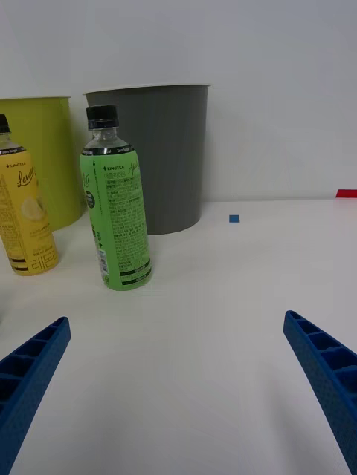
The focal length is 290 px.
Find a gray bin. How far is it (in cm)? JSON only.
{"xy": [161, 152], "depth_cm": 43.7}
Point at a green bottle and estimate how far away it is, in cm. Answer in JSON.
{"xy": [116, 201], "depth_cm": 30.8}
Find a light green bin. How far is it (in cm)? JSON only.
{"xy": [46, 148], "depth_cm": 48.6}
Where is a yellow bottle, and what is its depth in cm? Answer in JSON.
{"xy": [24, 211], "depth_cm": 36.7}
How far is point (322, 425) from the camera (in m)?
0.197
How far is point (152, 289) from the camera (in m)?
0.356
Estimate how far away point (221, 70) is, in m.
0.544
